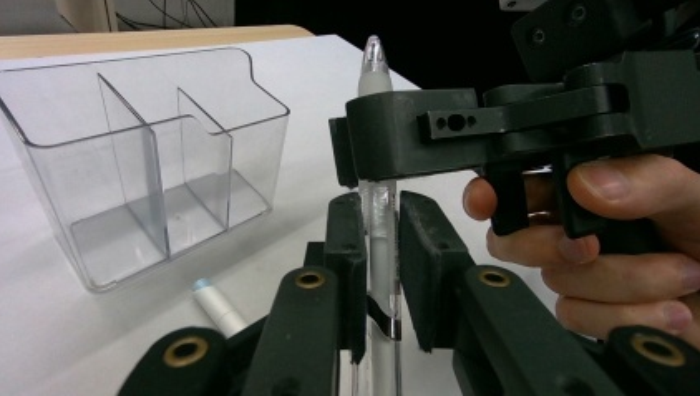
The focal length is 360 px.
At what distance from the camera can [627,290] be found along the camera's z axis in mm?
135

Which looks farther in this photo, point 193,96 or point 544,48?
point 193,96

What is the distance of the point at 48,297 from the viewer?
19.2cm

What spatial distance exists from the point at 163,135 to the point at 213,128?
4.2 cm

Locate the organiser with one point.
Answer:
(138, 154)

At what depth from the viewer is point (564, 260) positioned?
137mm

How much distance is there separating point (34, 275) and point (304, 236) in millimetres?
159

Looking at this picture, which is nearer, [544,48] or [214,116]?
[544,48]

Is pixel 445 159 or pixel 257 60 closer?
pixel 445 159

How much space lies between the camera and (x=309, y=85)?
0.451m

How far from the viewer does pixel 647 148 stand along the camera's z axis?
0.110 metres

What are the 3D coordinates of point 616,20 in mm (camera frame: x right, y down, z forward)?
(103, -69, 138)

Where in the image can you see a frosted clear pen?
(379, 222)

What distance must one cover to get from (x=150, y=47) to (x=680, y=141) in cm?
52.7

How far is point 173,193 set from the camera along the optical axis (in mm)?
192

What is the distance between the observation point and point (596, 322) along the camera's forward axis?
0.147 meters

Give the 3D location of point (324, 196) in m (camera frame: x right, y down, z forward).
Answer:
(-0.022, -0.001, 0.306)

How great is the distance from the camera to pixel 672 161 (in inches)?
4.63

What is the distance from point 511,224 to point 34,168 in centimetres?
19.1
